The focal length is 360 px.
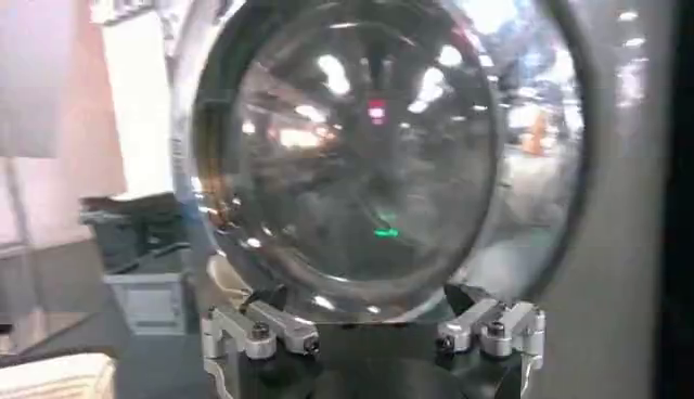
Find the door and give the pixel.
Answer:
[347, 163]

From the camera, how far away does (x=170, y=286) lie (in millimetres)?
1167

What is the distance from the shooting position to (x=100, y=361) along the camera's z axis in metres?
0.71

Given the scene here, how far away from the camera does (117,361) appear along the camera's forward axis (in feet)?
3.59

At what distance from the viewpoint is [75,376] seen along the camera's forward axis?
0.69 m

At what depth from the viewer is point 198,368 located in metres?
1.02
